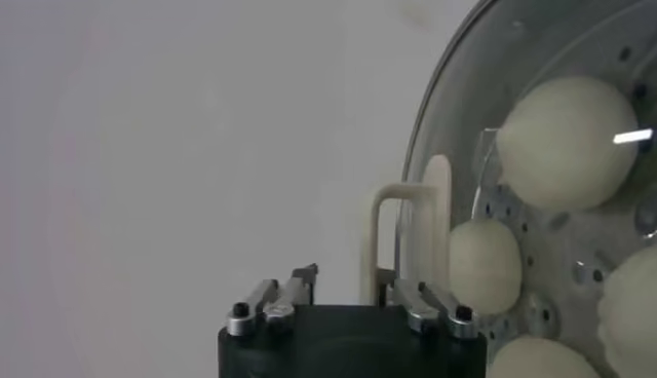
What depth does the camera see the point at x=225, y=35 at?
Approx. 53.3 cm
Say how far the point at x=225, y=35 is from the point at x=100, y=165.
Approx. 28.1 cm
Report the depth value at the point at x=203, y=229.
Approx. 52.8 cm
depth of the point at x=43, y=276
Approx. 50.4 cm
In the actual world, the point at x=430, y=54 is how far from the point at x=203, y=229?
Approx. 45.4 cm
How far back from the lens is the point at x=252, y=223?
Approx. 53.3 cm
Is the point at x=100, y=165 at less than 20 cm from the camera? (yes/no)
No
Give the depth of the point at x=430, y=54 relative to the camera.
Approx. 53.9 cm
